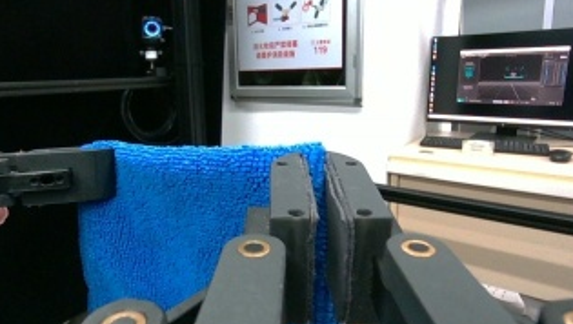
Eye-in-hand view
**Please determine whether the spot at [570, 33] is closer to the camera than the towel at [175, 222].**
No.

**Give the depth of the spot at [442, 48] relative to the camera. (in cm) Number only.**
166.9

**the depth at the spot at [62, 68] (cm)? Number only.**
125.9

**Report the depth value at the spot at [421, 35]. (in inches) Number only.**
63.9

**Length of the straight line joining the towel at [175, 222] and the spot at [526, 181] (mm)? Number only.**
1272

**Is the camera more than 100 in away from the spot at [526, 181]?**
No.

